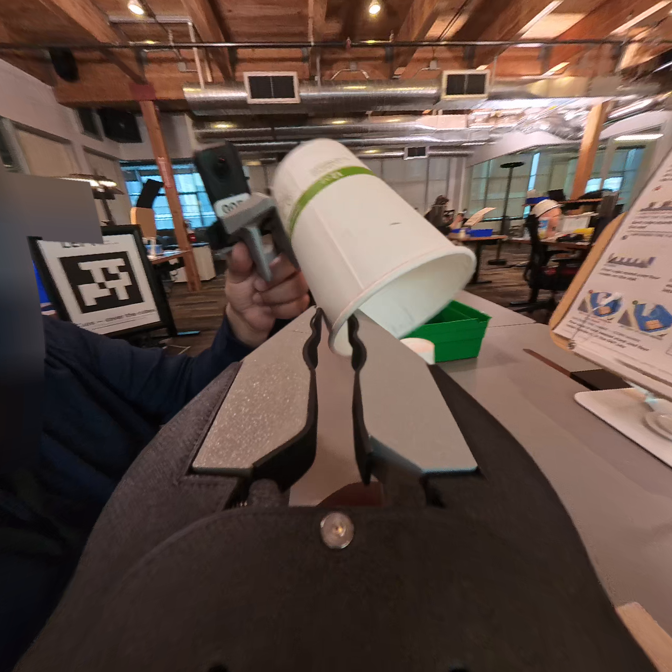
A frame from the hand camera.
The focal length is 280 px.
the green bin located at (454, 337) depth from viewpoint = 0.62 meters.
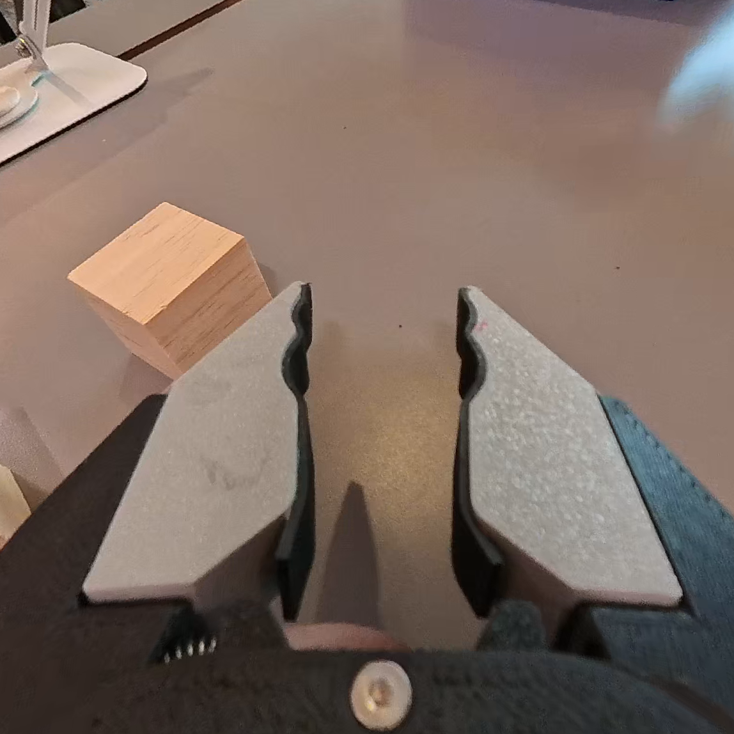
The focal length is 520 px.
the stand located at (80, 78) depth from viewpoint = 0.43 meters.
